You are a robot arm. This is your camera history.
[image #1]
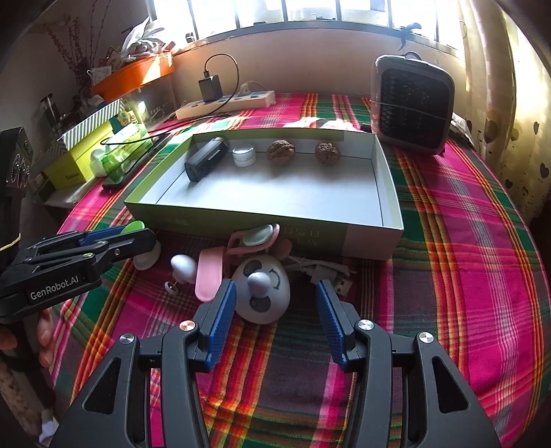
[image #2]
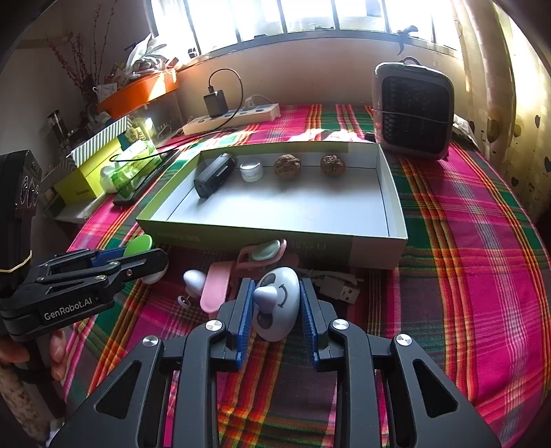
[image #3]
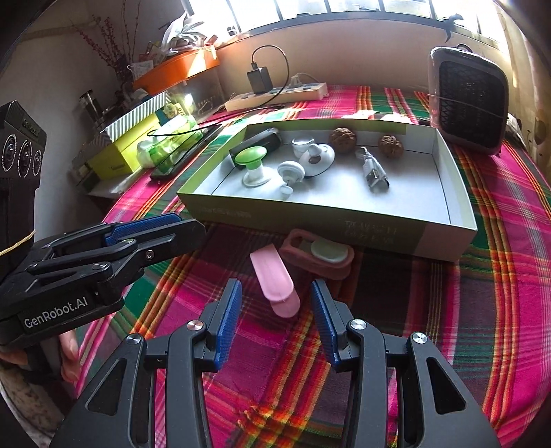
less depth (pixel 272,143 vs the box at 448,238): the box at 448,238
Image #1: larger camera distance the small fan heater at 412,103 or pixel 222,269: the small fan heater at 412,103
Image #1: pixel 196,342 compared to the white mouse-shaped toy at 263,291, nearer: pixel 196,342
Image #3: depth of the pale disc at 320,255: 12cm
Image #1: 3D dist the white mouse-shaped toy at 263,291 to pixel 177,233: 11cm
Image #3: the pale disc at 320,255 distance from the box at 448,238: 8cm
